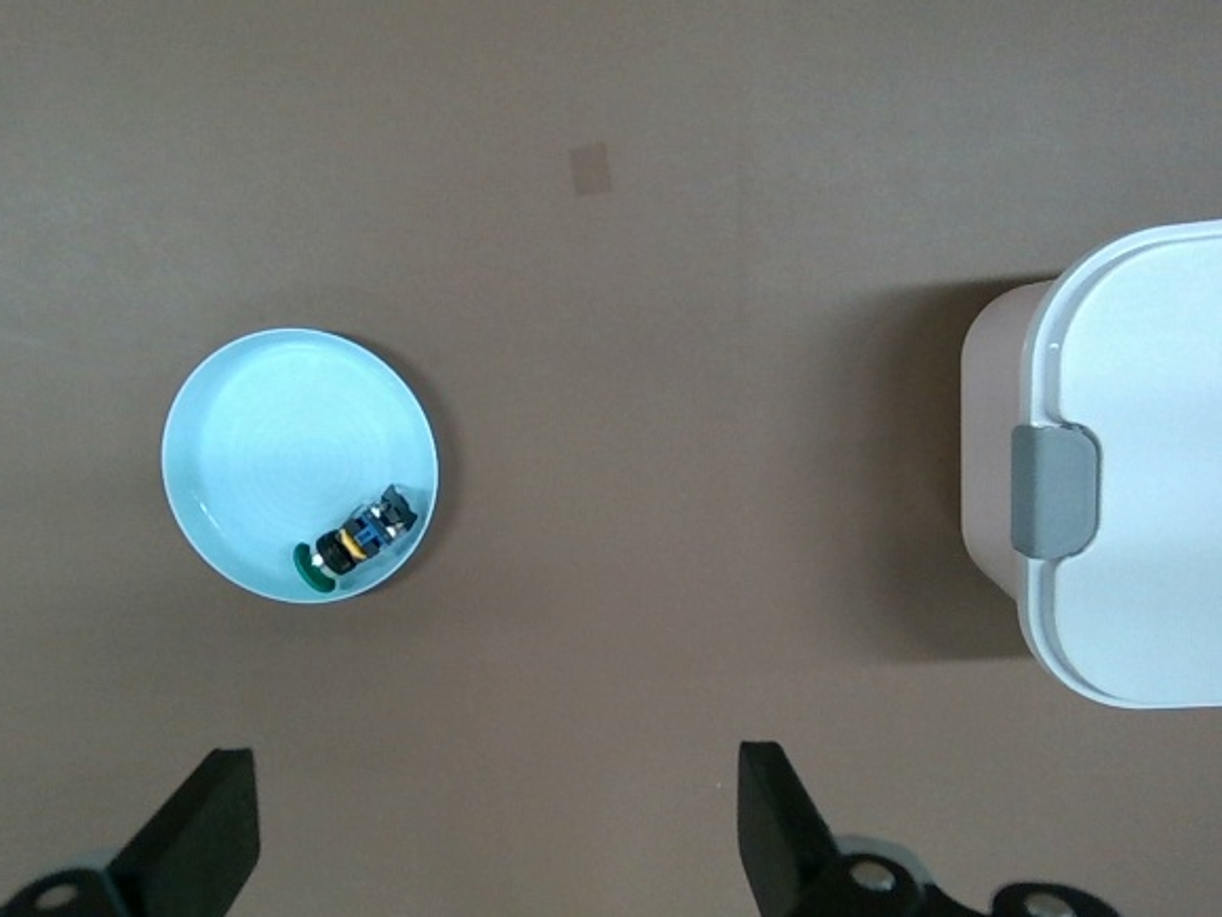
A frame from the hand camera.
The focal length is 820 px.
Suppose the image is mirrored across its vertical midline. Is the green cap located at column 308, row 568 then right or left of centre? right
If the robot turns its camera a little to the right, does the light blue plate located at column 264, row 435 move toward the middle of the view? no
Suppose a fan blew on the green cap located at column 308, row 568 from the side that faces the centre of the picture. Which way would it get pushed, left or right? left
